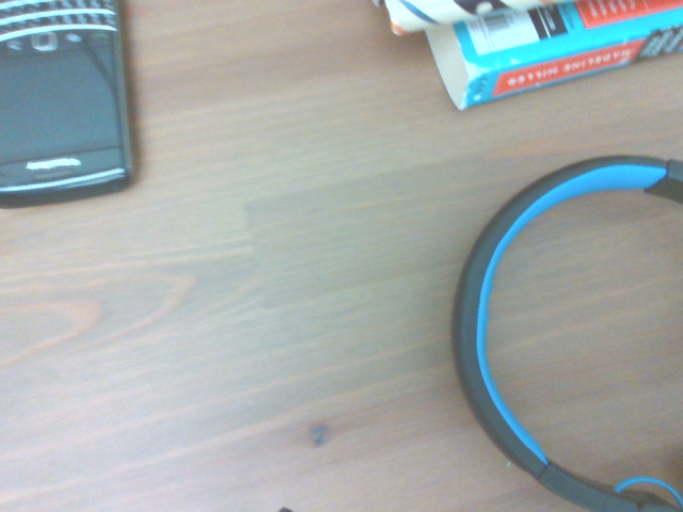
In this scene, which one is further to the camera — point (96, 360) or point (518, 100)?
point (518, 100)

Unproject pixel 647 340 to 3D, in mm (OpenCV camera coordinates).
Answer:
(130, 39, 278)

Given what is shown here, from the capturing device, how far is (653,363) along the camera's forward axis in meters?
0.277

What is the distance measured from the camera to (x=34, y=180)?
265 mm

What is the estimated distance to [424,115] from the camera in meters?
0.297

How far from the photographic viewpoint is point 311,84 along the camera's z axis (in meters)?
0.298

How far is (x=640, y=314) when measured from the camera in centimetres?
28.1

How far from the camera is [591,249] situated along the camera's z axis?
0.286m

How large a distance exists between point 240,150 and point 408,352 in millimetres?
115

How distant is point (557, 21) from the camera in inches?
10.85

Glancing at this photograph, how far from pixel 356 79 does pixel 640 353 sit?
173 millimetres

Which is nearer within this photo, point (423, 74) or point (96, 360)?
point (96, 360)

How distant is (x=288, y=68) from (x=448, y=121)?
0.254ft

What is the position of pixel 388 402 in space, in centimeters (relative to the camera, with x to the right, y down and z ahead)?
(1.9, 6.3, 26.7)

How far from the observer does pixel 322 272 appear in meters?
0.278

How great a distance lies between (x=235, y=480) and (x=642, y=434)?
0.549 ft

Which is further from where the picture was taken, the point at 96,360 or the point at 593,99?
the point at 593,99

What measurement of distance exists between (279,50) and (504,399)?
185 mm

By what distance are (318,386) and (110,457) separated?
0.086 metres

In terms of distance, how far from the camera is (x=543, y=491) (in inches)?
10.43

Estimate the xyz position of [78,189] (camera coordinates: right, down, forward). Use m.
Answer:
(-0.110, -0.025, 0.270)
